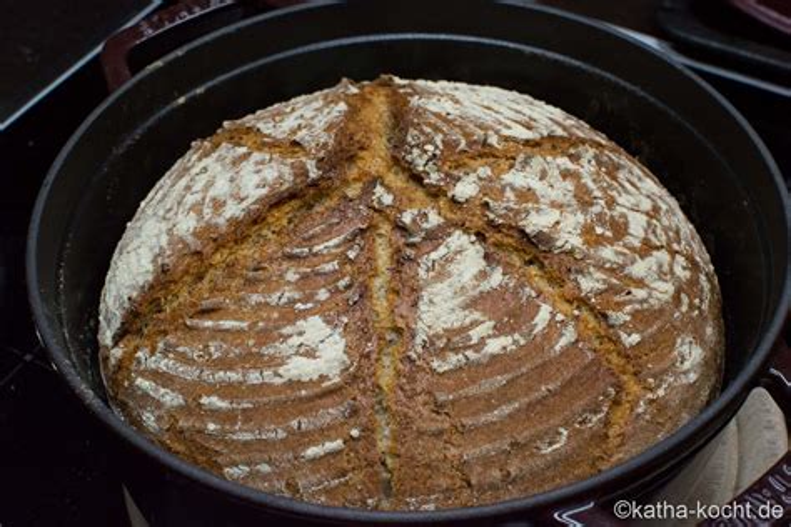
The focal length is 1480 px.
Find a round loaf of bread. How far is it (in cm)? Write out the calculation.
Location: (409, 302)
Opposite edges: (104, 302), (720, 302)
Apparent span = 720 - 104 = 616 px
Real span ≈ 22.0 cm
Distance = focal length * real span / apparent span = 1480 * 22.0 / 616 = 52.9 cm
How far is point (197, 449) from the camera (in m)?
0.52
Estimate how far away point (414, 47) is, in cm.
65.1
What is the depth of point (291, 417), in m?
0.51
